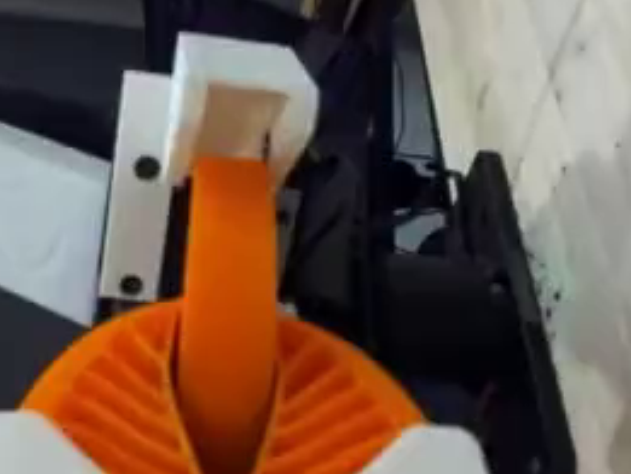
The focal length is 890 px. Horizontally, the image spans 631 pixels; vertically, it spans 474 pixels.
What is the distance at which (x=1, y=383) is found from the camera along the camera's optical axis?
246.6cm

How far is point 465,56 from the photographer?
0.600 m

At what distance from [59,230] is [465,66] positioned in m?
0.360

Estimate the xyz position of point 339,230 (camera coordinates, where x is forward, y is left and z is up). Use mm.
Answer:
(389, -9, 2)

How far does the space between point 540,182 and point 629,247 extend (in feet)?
0.322

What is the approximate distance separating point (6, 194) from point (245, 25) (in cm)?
57.7

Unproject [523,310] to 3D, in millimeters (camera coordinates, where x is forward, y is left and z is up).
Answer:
(429, -95, -35)

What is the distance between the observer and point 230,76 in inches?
9.21

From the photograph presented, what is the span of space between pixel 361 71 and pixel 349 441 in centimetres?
77.5

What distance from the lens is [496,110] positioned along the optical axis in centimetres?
53.2

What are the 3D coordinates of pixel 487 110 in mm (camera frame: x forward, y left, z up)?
(550, -100, 75)

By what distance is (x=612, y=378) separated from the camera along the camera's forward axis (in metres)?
0.364

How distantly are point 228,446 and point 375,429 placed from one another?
2.8 cm

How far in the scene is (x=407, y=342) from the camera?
427 mm

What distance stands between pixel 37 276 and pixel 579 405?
0.230 meters

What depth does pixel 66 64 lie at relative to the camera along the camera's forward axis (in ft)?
11.161

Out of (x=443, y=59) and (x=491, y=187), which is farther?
(x=443, y=59)

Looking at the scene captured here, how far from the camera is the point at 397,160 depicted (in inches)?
34.12

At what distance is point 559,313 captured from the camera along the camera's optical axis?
416 mm
